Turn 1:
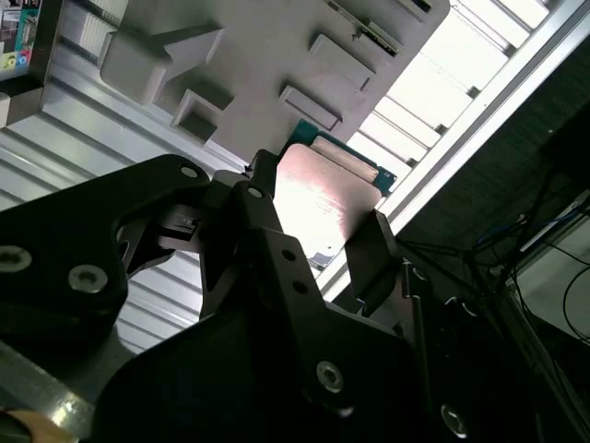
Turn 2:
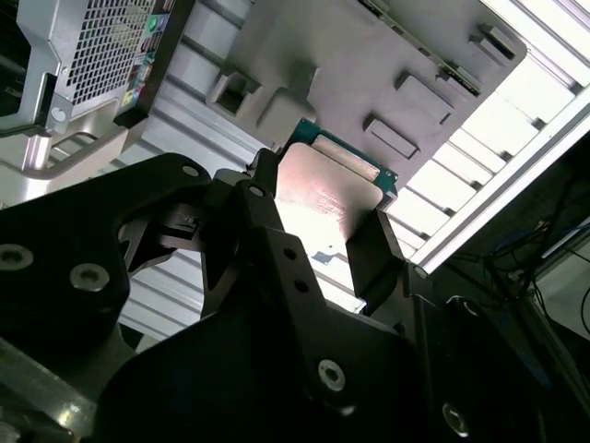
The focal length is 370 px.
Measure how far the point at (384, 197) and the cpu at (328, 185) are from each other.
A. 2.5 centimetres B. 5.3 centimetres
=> A.
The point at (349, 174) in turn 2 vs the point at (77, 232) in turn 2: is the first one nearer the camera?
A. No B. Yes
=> A.
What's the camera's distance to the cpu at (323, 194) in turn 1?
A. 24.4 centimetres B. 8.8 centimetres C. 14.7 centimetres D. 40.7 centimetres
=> C.
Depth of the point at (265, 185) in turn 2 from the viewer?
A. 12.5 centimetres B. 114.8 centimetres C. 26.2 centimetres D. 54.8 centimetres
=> A.
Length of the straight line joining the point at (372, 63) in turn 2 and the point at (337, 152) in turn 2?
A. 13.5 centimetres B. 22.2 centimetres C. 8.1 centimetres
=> B.
